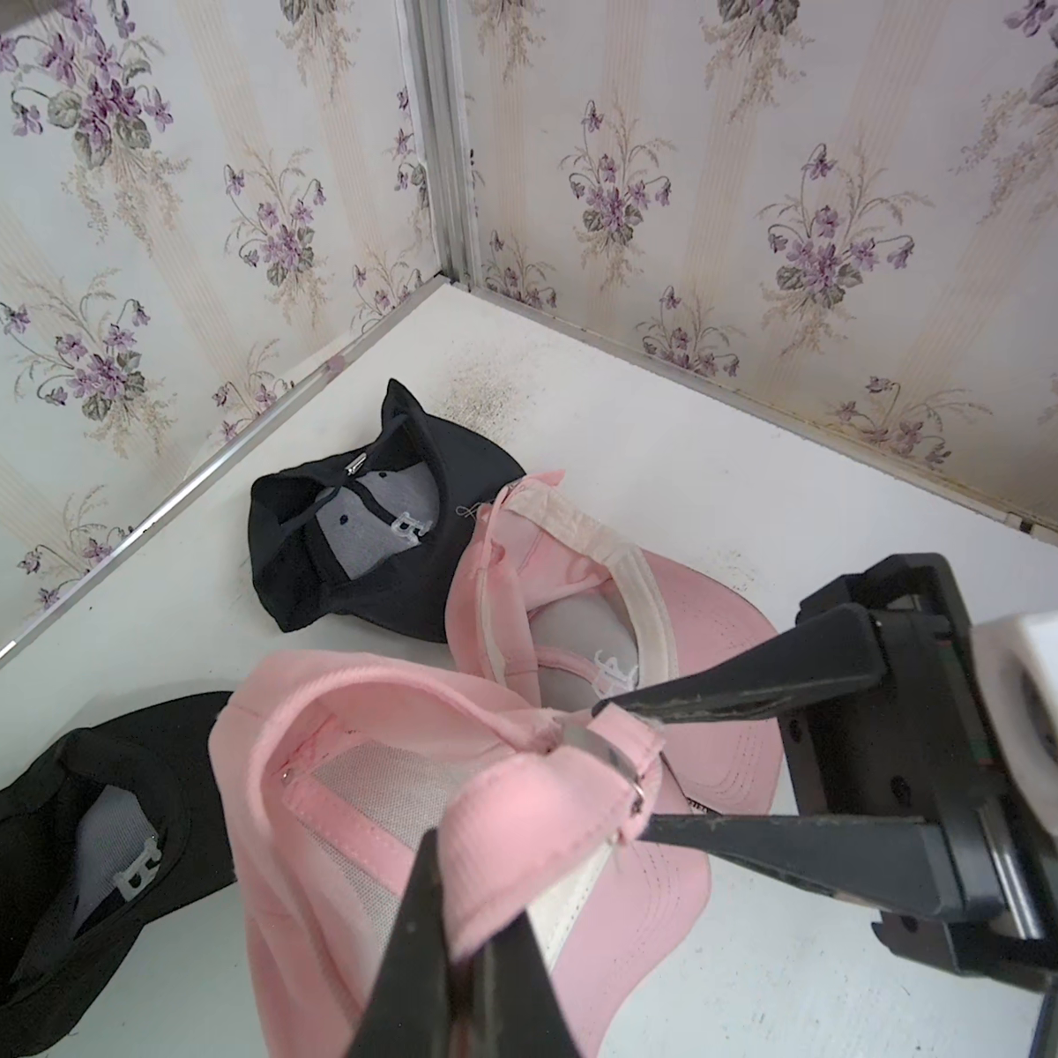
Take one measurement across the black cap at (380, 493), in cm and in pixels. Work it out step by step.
Real size: about 18.0 cm
Endpoints: (324, 613), (421, 408)
Apparent size = sqrt((421 - 324)^2 + (613 - 408)^2) = 227 px
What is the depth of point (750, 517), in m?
0.52
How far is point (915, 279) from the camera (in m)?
0.49
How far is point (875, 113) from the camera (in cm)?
44.2
